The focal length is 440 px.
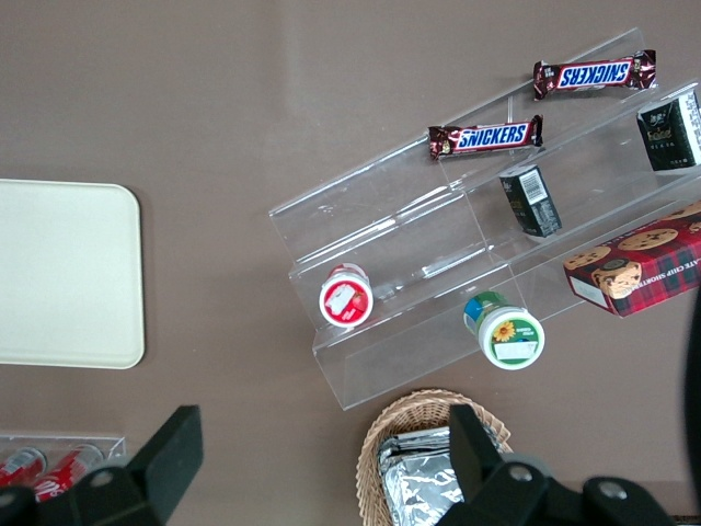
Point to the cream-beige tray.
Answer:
(65, 275)

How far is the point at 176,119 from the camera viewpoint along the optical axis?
0.56 metres

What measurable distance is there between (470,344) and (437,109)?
294 mm

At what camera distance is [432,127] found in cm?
51.8

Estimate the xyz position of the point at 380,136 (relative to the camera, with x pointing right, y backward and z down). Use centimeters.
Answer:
(3.0, -55.4, -15.7)

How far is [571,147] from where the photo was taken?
21.67 inches

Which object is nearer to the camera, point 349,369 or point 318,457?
point 349,369

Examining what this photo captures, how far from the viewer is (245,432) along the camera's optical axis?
2.062 feet

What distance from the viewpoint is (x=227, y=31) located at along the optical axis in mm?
538

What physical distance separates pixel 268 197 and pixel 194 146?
0.375 ft

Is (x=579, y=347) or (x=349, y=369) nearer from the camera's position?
(x=349, y=369)

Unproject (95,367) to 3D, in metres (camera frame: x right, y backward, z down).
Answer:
(-0.369, -0.618, 0.152)

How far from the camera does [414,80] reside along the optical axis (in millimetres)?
543

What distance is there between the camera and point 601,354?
597 millimetres

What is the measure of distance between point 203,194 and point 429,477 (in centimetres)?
45.6

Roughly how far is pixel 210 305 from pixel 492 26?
19.98 inches

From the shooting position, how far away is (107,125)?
56.2cm
